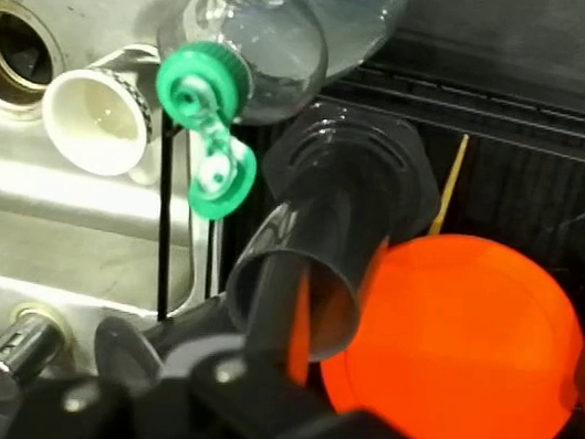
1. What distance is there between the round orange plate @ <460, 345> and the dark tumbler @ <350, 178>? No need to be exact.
5 inches
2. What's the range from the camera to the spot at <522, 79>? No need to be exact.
18 inches
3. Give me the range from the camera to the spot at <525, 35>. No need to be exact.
18 inches
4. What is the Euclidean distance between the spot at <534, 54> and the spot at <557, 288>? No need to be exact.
5 inches
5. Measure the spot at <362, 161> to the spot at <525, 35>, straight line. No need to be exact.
5 inches
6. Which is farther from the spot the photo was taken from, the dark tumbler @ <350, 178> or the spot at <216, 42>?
the dark tumbler @ <350, 178>
